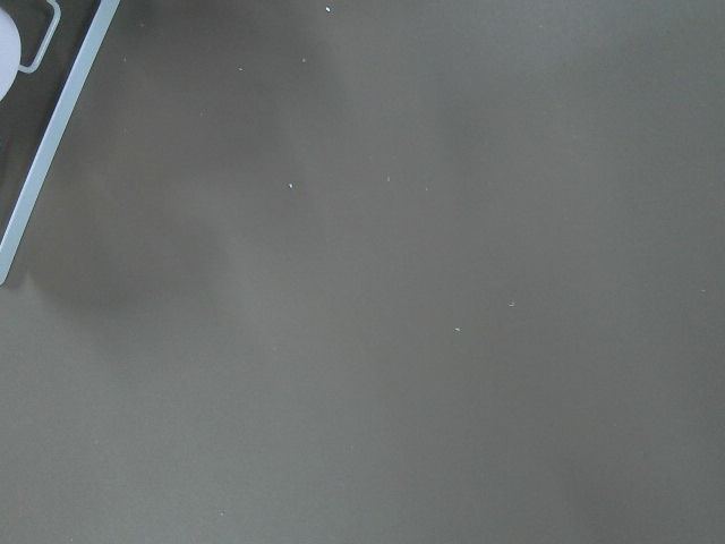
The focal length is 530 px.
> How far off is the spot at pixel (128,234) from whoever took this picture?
about 31.8 centimeters
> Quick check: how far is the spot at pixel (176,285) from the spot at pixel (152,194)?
about 5.7 centimeters
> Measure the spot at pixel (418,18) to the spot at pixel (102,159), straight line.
about 20.9 centimeters
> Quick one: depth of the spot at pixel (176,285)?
about 31.8 centimeters
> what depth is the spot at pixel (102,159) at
about 31.8 centimeters
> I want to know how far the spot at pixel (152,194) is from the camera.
about 31.8 centimeters
